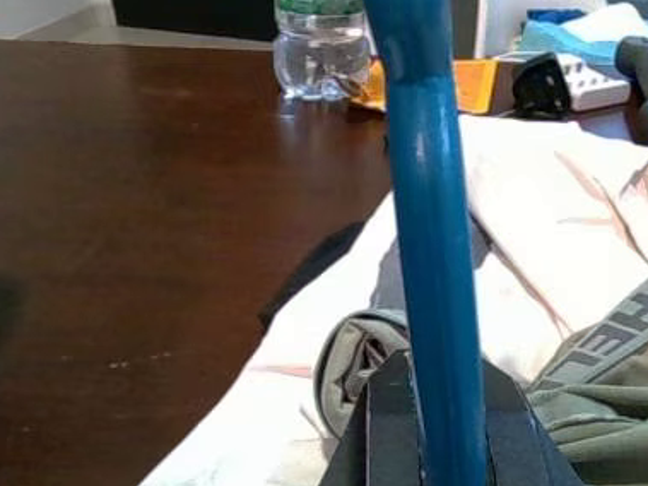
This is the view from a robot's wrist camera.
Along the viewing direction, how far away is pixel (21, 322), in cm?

35 centimeters

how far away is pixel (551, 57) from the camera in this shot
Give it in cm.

56 centimeters

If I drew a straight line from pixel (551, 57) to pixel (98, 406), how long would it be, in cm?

44 centimeters

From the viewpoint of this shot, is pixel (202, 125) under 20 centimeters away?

no

